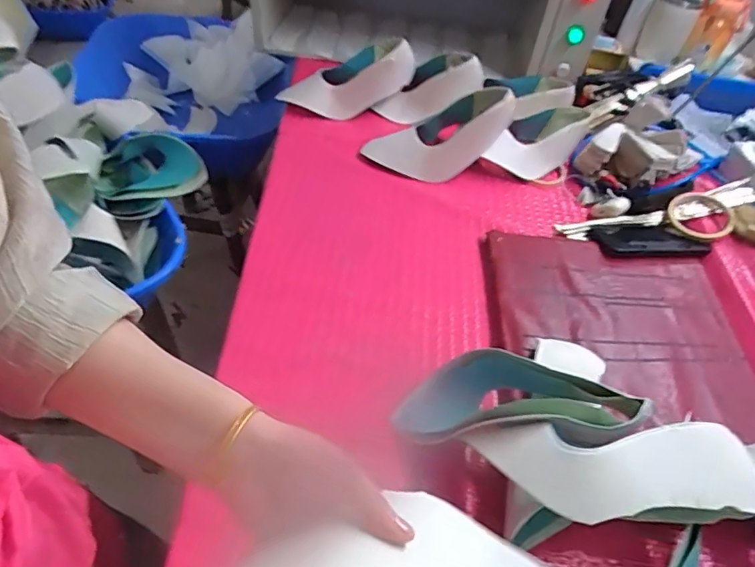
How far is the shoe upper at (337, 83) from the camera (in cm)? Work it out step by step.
Edge pixels: (278, 100), (406, 39)
True size ≈ 25.7 cm
Size in pixels = √((406 − 278)² + (100 − 39)²) = 142 px
Focal length ≈ 540 px
Depth = focal length × true size / size in pixels = 540 × 25.7 / 142 = 97.7 cm
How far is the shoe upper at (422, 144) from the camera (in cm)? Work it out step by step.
Edge pixels: (368, 159), (512, 92)
True size ≈ 25.7 cm
Size in pixels = √((512 − 368)² + (159 − 92)²) = 159 px
Depth = focal length × true size / size in pixels = 540 × 25.7 / 159 = 87.3 cm
